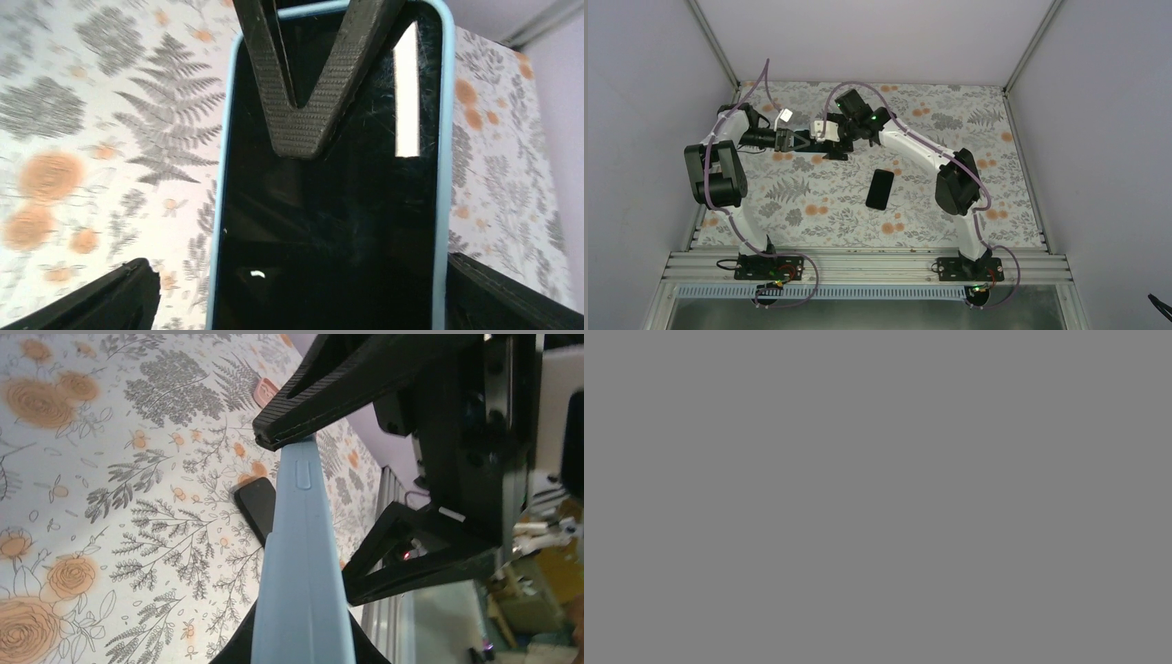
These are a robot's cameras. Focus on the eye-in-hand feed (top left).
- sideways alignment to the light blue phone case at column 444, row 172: 1.5 inches to the right
